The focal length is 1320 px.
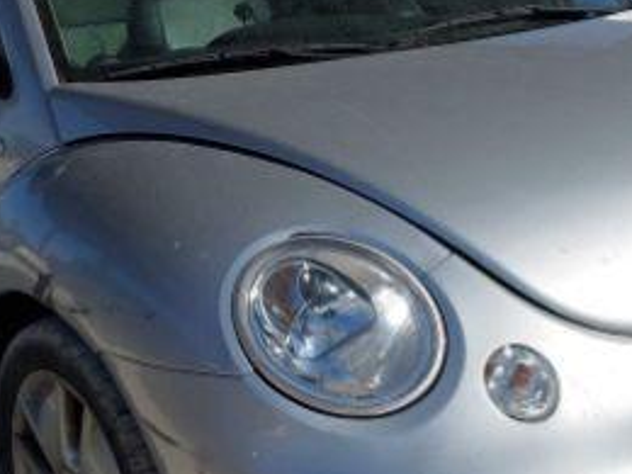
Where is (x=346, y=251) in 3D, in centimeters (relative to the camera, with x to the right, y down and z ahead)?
(5, 2, 200)

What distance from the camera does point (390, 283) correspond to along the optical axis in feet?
6.42

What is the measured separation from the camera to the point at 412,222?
2033 millimetres

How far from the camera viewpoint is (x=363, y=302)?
6.36 ft

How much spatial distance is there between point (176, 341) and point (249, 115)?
525 millimetres

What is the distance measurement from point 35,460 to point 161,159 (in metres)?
0.71

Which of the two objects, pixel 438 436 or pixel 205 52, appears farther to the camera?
pixel 205 52

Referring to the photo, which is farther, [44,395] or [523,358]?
[44,395]

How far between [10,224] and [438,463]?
3.27 ft

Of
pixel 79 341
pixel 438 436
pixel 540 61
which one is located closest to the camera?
pixel 438 436

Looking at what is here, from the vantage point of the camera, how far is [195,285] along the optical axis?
198cm

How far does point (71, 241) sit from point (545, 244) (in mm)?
783

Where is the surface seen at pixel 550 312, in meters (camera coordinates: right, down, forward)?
(0.34, 0.11, 1.93)

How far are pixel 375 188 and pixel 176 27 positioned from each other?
2.76ft

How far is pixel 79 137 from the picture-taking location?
2.41 meters

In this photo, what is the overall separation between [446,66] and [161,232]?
78 centimetres

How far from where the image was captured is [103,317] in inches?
82.5

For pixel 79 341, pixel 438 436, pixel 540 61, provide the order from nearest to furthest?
pixel 438 436
pixel 79 341
pixel 540 61

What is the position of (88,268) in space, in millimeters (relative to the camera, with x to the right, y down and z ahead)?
(-369, 52, 2147)

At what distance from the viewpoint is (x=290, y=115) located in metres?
2.32

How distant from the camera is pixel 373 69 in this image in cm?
257

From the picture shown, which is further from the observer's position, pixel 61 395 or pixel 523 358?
pixel 61 395

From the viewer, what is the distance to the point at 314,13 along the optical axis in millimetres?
2864
